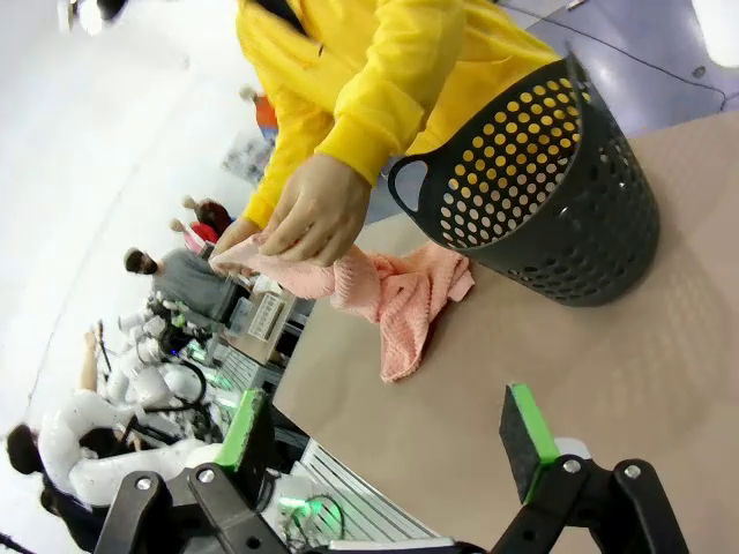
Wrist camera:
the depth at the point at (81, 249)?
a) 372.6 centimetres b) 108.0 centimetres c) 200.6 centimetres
a) 372.6 centimetres
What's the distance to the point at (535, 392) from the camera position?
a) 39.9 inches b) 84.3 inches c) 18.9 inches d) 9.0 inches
c) 18.9 inches
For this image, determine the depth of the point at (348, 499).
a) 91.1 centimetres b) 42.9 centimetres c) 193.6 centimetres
a) 91.1 centimetres
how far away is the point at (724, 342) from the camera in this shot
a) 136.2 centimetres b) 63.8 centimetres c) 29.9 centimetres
c) 29.9 centimetres
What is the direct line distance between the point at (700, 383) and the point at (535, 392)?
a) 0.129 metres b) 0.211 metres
b) 0.211 metres
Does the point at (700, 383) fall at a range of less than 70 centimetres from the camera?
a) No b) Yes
b) Yes
